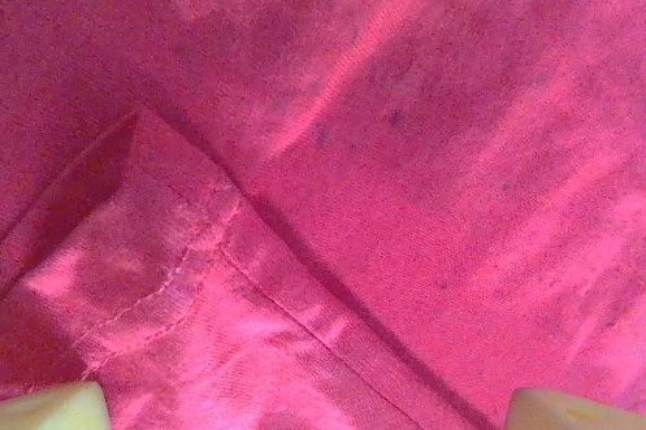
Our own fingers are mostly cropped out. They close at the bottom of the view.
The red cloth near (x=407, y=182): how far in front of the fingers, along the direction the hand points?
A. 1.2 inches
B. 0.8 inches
A
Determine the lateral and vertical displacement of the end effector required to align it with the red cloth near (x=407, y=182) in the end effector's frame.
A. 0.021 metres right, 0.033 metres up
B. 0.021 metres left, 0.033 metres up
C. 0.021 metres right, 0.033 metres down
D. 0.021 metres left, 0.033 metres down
A
